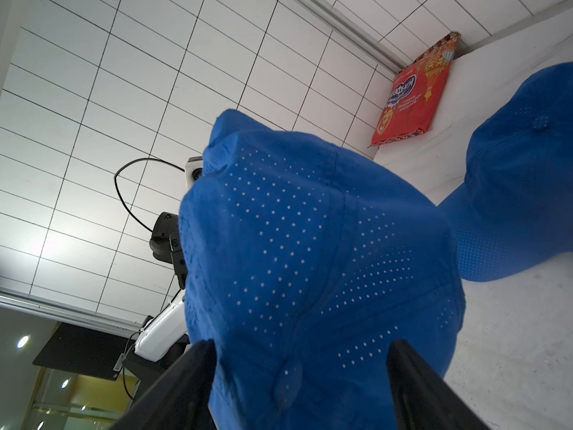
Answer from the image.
Depth estimate for the baseball cap seen at (554,193), please. A rough figure will do. Answer in a sentence.
The camera is 240 millimeters from the baseball cap seen at (554,193).
Is the baseball cap seen at (554,193) sitting left or right of the fingertips? Tell me briefly.
Should be right.
